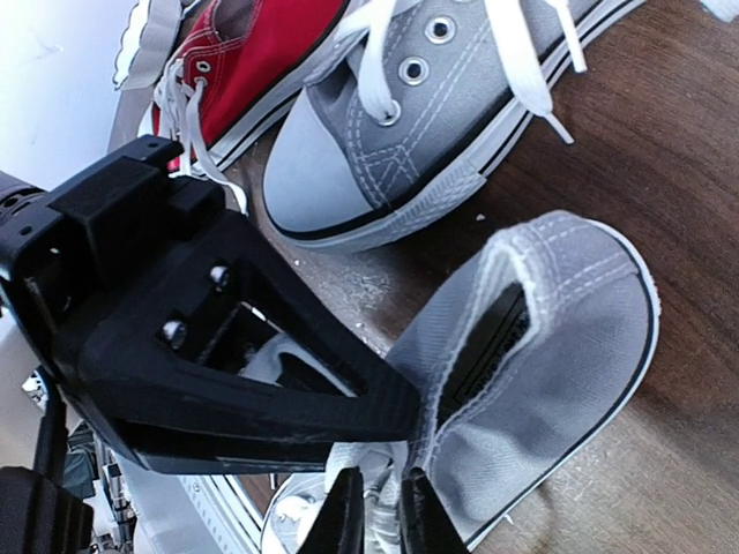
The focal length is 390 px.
> What is the depth value of the point at (361, 436)? (in centimeters) Reply in plain English.
The distance from the camera to the point at (361, 436) is 9.2 centimetres.
> Please verify whether the lens is less than 4.7 centimetres from the point at (273, 428). Reply YES or NO.
NO
> The point at (650, 485) closer than 7 centimetres to the lens? Reply YES or NO.
NO
> Compute the depth of the point at (88, 40) in camera coordinates. (in centimeters) Reply in plain English.
The point at (88, 40) is at a depth of 45.2 centimetres.
